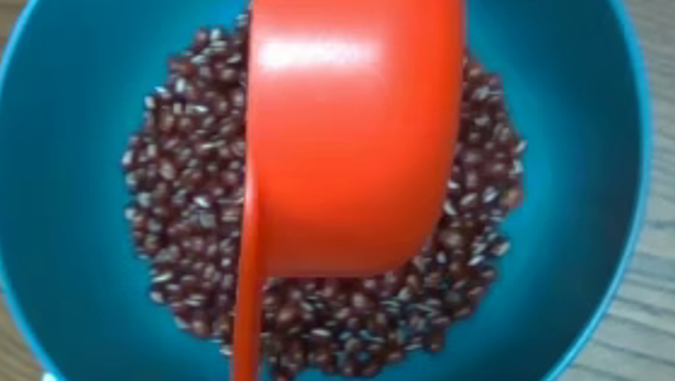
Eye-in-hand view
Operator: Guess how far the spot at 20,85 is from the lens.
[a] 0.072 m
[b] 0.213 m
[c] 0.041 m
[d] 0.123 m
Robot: [b] 0.213 m
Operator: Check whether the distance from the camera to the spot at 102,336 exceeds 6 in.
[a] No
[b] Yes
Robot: [b] Yes
